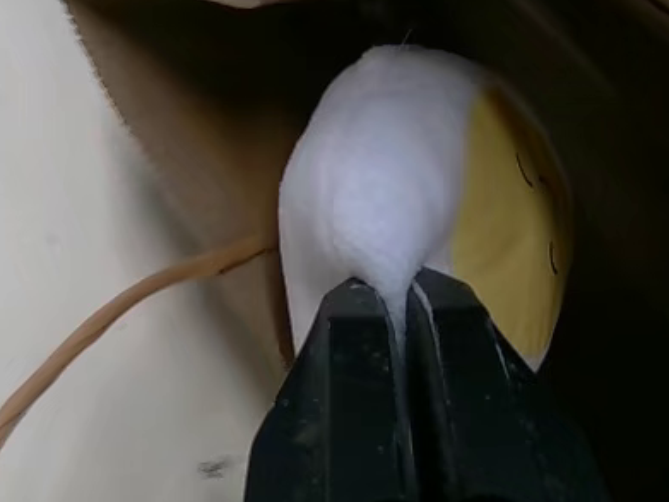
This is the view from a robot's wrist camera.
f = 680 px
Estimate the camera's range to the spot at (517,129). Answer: The depth is 13.8 centimetres.
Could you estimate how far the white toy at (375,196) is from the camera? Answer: The depth is 9.7 centimetres.
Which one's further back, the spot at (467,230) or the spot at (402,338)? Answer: The spot at (467,230) is deeper.
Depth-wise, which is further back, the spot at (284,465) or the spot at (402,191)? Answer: The spot at (402,191) is further away.
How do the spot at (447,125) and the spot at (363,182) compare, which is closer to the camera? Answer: Looks like the spot at (363,182).
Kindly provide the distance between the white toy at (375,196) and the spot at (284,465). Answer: ~4.5 centimetres
